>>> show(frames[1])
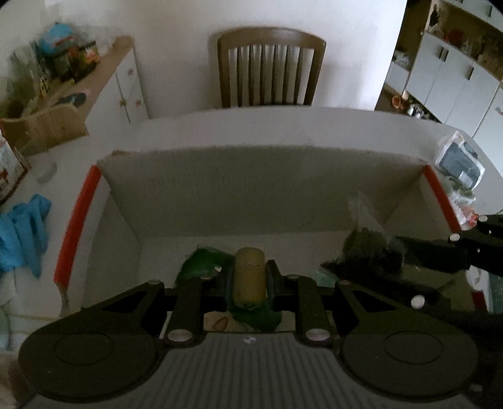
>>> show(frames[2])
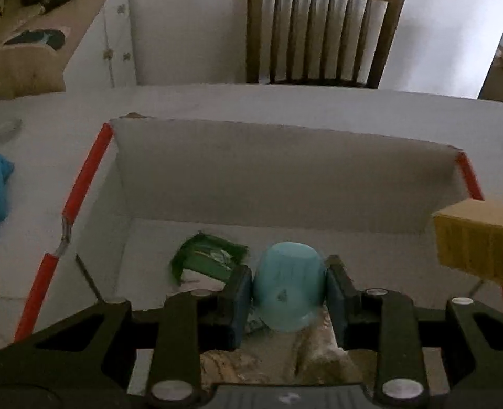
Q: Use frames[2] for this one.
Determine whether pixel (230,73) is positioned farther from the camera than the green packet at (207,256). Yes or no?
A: yes
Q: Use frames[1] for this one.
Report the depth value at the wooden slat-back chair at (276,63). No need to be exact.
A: 84 centimeters
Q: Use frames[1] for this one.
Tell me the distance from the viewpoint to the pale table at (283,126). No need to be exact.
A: 35 centimeters
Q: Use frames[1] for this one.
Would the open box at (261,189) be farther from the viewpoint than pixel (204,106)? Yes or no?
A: no
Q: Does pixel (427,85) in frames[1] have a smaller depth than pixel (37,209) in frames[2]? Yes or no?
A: no
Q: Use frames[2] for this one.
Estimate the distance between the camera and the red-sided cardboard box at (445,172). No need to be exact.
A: 28 centimeters
